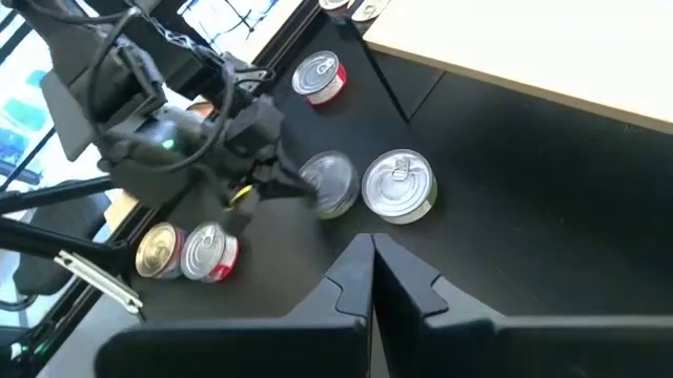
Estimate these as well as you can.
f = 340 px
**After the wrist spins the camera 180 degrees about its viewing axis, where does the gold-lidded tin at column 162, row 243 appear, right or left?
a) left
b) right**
b) right

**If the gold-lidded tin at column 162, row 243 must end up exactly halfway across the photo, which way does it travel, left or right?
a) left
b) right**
b) right

